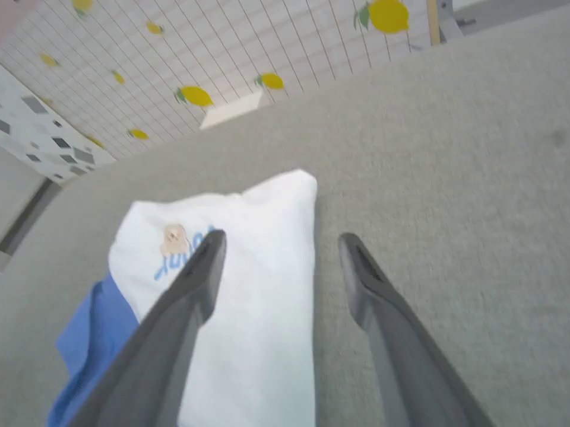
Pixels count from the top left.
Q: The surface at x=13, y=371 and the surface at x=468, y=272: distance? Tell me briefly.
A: From the surface at x=13, y=371 to the surface at x=468, y=272 it is 40.4 cm.
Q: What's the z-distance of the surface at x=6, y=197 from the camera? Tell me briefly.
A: The camera sees the surface at x=6, y=197 at a depth of 160.4 cm.
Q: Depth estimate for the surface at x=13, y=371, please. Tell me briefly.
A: The surface at x=13, y=371 is at a depth of 27.0 cm.
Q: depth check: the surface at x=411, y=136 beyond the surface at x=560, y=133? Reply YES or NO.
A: YES.
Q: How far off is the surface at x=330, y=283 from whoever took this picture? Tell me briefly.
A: The camera sees the surface at x=330, y=283 at a depth of 17.3 cm.
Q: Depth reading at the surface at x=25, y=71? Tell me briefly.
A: In camera coordinates, the surface at x=25, y=71 has a depth of 93.2 cm.
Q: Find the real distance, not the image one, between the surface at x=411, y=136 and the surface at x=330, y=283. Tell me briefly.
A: The distance from the surface at x=411, y=136 to the surface at x=330, y=283 is 12.3 cm.
